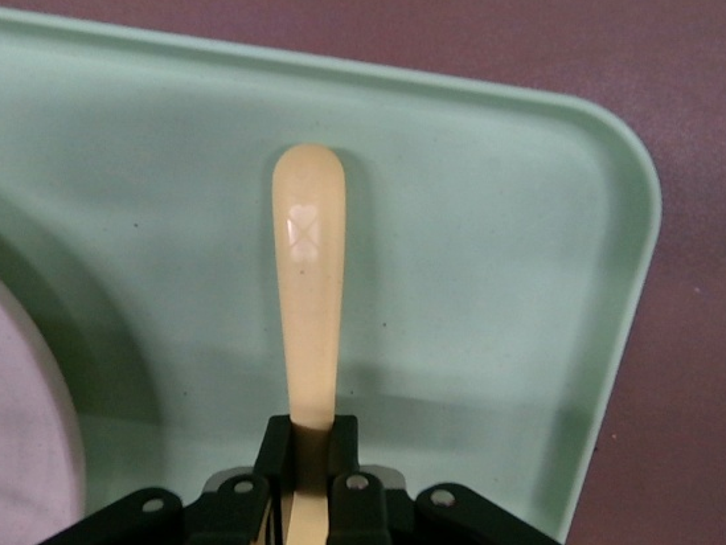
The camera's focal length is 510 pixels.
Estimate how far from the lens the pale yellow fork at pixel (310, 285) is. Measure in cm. about 13.9 cm
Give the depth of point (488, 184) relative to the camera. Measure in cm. about 15.3 cm
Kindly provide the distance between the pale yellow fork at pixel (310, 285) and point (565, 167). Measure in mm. about 82 mm
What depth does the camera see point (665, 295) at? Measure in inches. about 6.3 in
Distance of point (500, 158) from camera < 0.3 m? yes
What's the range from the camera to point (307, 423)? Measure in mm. about 148 mm
